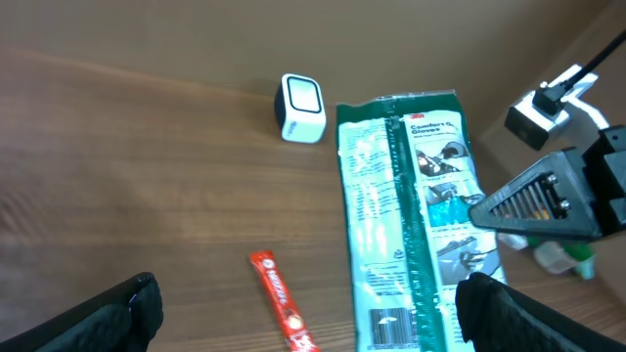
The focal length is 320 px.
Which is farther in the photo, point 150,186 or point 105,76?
point 105,76

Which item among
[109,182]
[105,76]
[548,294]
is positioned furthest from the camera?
[548,294]

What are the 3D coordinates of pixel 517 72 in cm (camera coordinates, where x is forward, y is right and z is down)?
(90.6, 58.9, -30.1)

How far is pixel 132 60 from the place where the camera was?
0.591 metres

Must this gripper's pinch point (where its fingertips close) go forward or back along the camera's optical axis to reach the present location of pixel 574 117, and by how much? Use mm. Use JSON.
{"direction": "forward", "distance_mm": 154}

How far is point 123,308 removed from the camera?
0.078 meters

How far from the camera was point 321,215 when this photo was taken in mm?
540

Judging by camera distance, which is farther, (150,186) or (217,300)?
(150,186)

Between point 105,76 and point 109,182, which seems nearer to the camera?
point 109,182

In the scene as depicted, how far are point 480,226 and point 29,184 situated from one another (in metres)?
0.501

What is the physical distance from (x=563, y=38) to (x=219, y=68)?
35.89 inches

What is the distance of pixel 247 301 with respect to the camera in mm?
391

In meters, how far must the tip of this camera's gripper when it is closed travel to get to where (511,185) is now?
0.227

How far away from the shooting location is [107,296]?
7.5 cm

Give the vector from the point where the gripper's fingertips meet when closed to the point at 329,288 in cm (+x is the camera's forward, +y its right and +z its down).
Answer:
(35.4, 2.3, 12.5)

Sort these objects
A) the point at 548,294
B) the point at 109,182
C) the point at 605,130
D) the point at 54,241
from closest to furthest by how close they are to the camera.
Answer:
the point at 605,130
the point at 54,241
the point at 109,182
the point at 548,294

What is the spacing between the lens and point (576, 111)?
0.248 metres

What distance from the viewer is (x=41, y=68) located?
1.702ft

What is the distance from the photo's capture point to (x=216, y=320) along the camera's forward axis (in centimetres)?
36.2

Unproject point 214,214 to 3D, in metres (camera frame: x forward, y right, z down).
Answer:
(0.458, -0.143, 0.054)

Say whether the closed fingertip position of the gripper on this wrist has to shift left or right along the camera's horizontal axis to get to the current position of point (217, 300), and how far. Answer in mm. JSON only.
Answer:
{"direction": "left", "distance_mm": 114}

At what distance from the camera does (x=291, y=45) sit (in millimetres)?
658

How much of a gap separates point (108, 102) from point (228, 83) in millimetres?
238

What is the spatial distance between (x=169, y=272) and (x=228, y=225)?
0.102 meters

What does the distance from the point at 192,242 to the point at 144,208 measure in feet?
0.260

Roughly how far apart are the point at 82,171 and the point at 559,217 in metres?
0.530

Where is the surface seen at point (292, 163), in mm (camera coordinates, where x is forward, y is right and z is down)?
(602, -39, -25)
